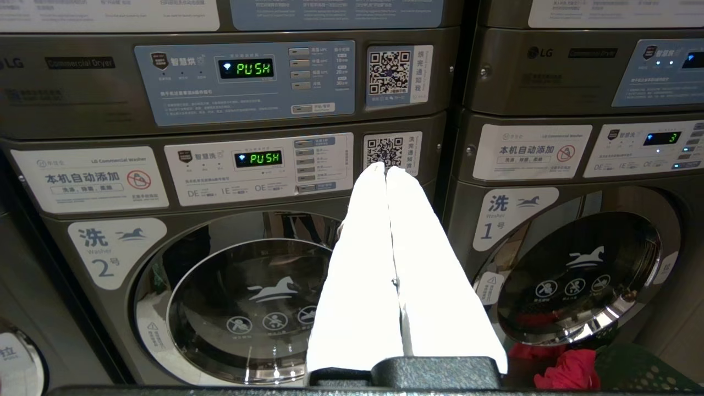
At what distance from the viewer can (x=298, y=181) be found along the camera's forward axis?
0.589 m

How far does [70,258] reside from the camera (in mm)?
603

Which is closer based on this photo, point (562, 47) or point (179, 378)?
point (562, 47)

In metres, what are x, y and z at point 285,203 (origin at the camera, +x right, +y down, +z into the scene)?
(-0.112, 0.002, 0.607)

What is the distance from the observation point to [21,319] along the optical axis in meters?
0.657

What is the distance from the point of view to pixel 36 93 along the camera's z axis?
456 millimetres

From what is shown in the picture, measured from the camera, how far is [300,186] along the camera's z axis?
0.596 m

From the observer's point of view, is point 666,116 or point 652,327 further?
point 652,327

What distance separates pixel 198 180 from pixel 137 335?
39.1cm

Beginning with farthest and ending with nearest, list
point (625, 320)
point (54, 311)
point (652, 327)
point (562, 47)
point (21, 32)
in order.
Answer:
point (652, 327) → point (625, 320) → point (54, 311) → point (562, 47) → point (21, 32)

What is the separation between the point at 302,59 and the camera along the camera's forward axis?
19.24 inches

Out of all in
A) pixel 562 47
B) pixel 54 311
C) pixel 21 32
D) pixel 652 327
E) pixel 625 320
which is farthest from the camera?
pixel 652 327

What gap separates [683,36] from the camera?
542 mm

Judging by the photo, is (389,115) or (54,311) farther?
(54,311)

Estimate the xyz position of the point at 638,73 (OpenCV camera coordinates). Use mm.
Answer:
(453, -202, 566)

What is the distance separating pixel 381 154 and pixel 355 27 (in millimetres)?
202

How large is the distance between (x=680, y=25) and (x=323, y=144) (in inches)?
22.07

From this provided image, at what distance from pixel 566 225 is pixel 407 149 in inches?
15.70

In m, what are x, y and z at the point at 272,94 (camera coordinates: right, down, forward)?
(-0.111, -0.150, 0.504)

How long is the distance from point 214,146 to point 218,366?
20.79 inches

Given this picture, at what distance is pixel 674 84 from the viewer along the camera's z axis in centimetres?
58.5

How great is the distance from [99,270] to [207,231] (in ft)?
0.664

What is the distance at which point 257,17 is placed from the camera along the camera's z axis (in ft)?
1.479
